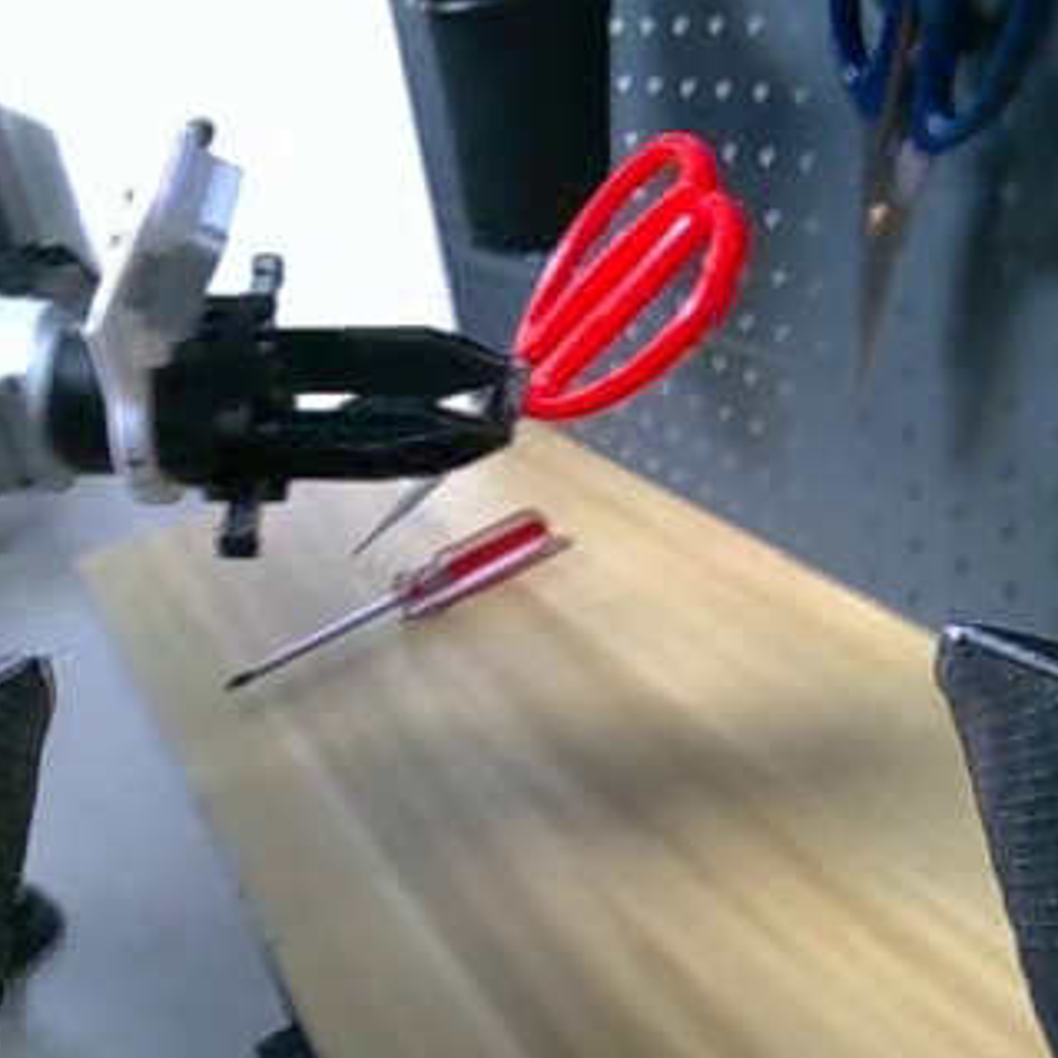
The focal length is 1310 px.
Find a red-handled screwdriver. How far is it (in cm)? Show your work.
Pixel: (519, 542)
Edges: (230, 687), (550, 527)
Span in pixels = √((550 − 230)² + (687 − 527)²) = 358 px
Physical span ≈ 17.9 cm
Depth = focal length × physical span / span in pixels = 1310 × 17.9 / 358 = 65.5 cm
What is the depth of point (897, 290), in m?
0.455
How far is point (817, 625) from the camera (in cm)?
55.0
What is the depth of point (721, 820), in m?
0.460
